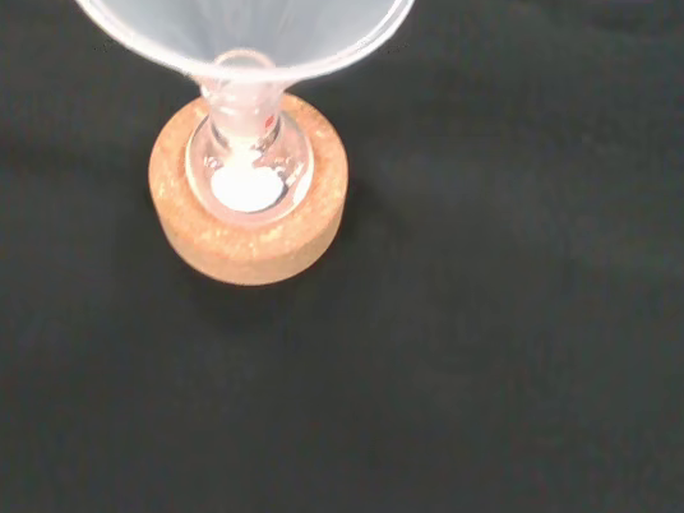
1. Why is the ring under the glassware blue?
It isn't blue; it's tan, like cork.
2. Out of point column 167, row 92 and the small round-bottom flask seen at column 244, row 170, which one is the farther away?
Point column 167, row 92.
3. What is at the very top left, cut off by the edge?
A clear plastic funnel.
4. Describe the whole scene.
A small glass flask holding some white material sits on a tan cork ring, with a translucent funnel in its neck. The setup is in the upper left, and the rest of the view is a plain dark surface.
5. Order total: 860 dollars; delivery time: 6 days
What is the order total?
The order total is 860 dollars.
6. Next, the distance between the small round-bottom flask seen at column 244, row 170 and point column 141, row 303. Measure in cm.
About 7.1cm.
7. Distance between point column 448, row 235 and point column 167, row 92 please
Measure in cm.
About 14.2cm.
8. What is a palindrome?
A palindrome is a word or phrase that reads the same forwards and backwards.
